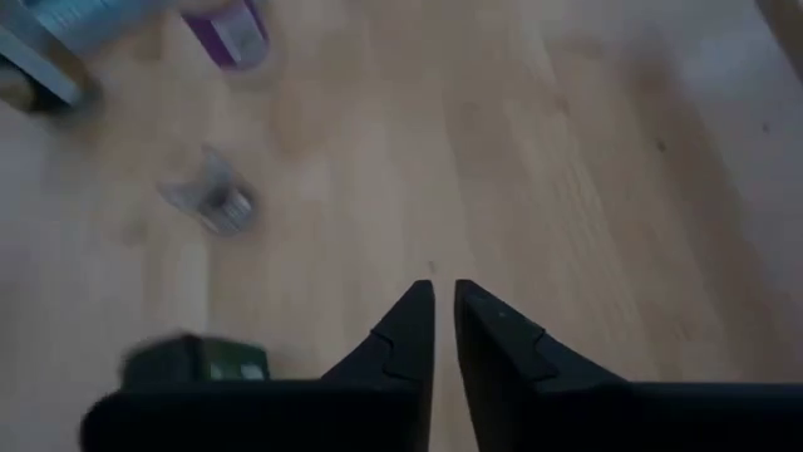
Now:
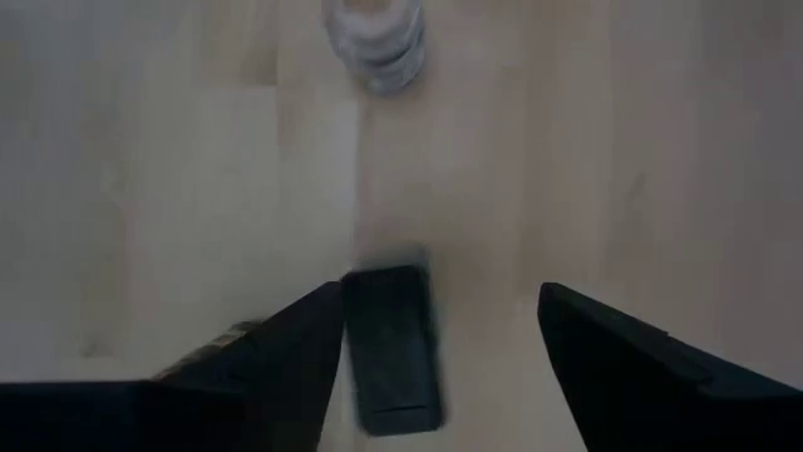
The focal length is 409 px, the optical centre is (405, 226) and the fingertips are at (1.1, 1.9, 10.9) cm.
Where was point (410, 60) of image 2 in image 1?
[234, 205]
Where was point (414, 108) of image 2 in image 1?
[252, 241]
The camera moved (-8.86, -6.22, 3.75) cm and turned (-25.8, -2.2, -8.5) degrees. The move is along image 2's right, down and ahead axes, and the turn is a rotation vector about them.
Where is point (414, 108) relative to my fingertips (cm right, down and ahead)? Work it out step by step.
Match in image 1: (252, 241)
Lens distortion: small
Corrected for the turn = (252, 241) rotated by (25.8, 2.2, 8.5) degrees = (269, 23)
Shift in x = 269 - 414 = -145 px
Pixels from centre = 269 - 405 = -136 px
Depth = (focal length · move right - pixels from centre · move ahead) / shift = (409 · (-8.86) - (-136) · 3.75) / (-145) = (-3623.74 - (-510)) / (-145) = -3113.74 / (-145) = 21.5 cm
Right of the camera = (x - centre x) · depth / focal length = (414 - 405) · 21.5 / 409 = 0.5 cm
Down from the camera = (y - centre y) · depth / focal length = (108 - 226) · 21.5 / 409 = -6.2 cm
From the fingertips = (right, down, depth) - fingertips = (0.5, -6.2, 21.5) - (1.1, 1.9, 10.9) = (-0.6, -8.1, 10.6) cm
Between the fingers? no
